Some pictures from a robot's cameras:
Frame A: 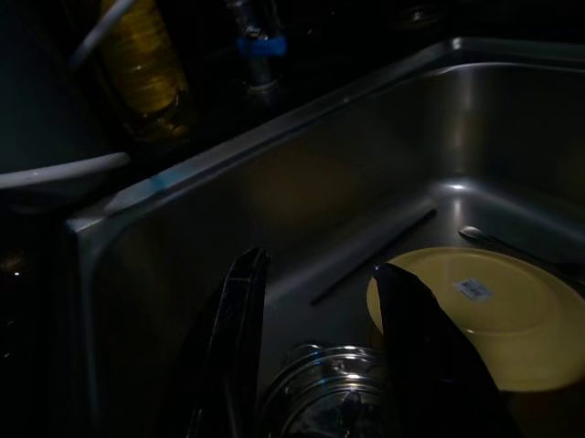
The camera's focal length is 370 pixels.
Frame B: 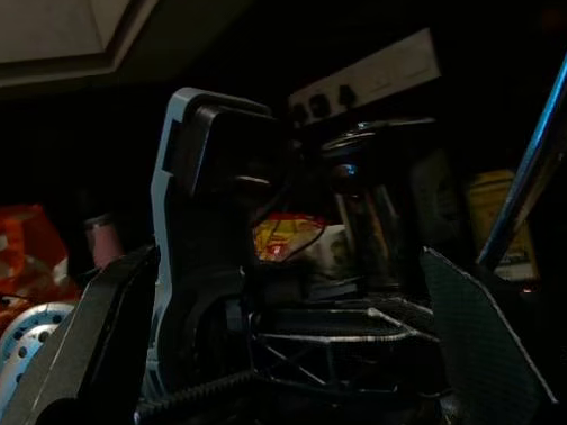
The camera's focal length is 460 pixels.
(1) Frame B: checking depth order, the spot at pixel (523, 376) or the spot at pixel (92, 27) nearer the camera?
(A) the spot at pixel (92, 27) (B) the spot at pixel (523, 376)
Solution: B
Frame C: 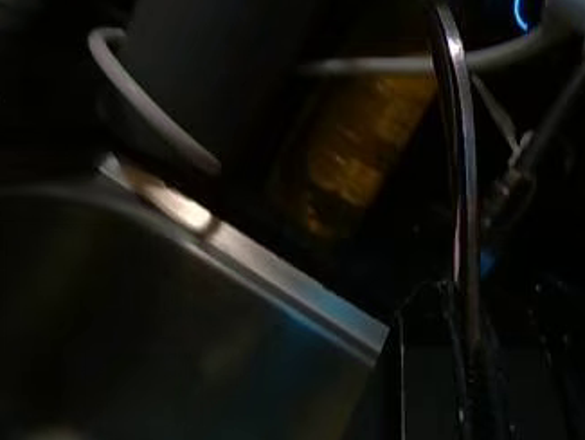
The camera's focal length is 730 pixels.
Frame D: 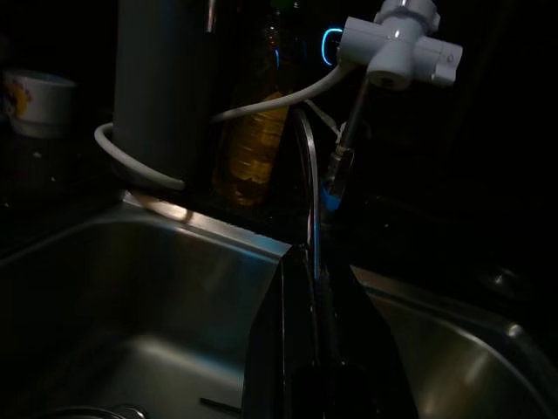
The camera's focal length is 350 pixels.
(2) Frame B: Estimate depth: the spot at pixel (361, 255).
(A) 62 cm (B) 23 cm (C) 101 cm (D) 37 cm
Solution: A
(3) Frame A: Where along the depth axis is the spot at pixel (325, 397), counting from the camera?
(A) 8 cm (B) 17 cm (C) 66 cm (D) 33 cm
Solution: D
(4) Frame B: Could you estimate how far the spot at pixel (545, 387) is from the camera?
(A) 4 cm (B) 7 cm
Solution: B
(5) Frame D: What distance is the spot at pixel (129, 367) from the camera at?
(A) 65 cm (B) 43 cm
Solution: B
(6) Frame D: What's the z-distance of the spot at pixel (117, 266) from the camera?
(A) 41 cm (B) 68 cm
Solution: A
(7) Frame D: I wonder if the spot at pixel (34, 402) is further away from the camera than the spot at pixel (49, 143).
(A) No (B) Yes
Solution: A
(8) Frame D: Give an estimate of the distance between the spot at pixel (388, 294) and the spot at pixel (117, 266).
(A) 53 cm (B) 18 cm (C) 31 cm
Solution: C
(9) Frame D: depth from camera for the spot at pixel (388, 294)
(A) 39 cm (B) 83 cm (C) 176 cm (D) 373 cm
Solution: A
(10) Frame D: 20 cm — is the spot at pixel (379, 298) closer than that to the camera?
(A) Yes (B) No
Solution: B
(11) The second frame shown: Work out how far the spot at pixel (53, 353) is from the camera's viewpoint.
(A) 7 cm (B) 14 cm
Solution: A
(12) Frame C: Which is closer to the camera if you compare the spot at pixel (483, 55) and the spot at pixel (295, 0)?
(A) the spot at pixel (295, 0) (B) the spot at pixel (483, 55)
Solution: B
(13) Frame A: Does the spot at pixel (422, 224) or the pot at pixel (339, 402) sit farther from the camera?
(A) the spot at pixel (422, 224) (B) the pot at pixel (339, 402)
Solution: A
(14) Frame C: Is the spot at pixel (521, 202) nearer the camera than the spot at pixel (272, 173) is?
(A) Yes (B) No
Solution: A
